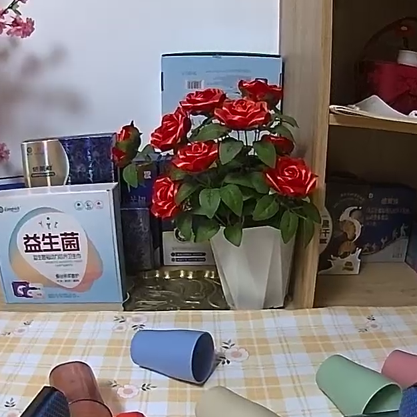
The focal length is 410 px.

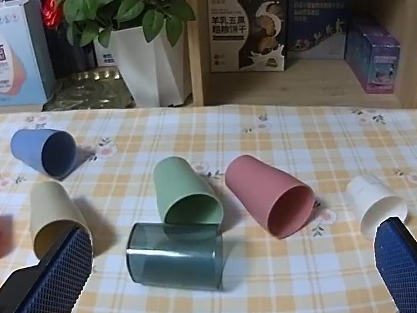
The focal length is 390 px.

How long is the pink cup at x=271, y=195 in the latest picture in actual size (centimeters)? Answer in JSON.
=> {"result_cm": 11.9}
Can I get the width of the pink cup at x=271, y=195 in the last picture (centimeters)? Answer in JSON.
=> {"result_cm": 6.3}
